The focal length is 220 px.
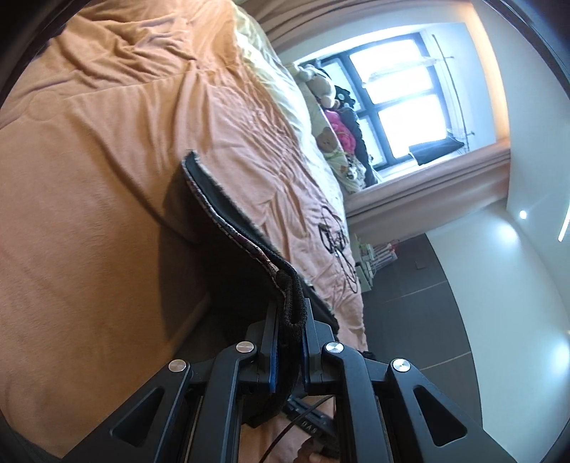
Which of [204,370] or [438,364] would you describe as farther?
[438,364]

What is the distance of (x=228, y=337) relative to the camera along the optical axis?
24.4 centimetres

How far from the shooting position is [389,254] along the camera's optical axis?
6.270 feet

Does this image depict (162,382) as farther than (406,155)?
No

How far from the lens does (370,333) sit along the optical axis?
167.7 centimetres

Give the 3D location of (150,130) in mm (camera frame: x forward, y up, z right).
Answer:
(235, 165, -190)

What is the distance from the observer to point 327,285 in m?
0.692

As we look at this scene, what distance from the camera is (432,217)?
176.9 cm

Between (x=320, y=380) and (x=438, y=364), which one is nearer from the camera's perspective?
(x=320, y=380)

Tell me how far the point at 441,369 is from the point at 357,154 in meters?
1.910

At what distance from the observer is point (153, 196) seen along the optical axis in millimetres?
219

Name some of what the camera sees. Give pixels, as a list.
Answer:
- bedspread (89, 160)
- pants (228, 228)

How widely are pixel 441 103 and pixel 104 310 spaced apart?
3.035 meters

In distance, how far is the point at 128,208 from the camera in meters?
0.187

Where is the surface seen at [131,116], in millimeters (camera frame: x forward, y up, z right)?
(205, 181, -211)

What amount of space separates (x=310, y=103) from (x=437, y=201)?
1429mm

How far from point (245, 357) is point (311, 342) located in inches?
1.05

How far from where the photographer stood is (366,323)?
5.753 feet
